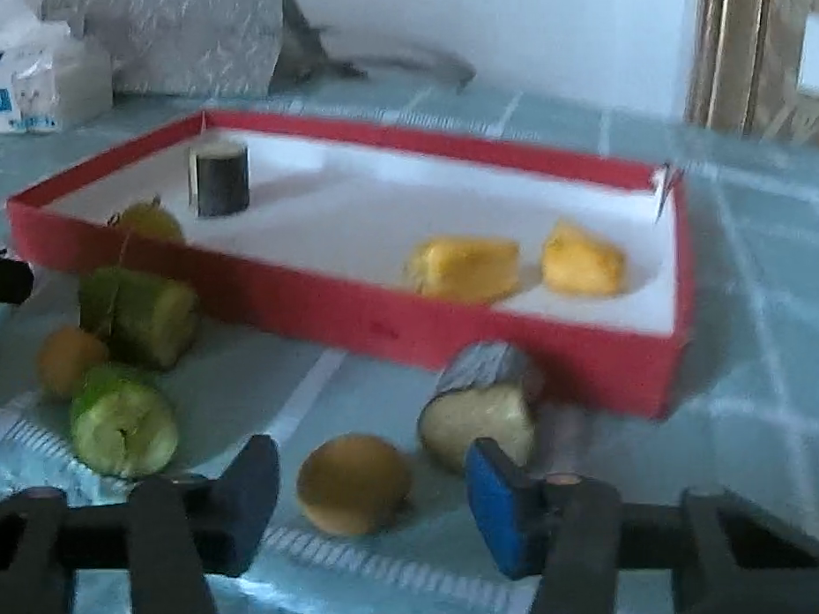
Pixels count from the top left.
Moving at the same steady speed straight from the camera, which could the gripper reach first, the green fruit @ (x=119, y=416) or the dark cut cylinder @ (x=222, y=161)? The green fruit.
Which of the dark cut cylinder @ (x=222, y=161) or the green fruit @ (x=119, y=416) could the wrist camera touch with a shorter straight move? The green fruit.
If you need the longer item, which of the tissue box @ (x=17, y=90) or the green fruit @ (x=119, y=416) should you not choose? The green fruit.
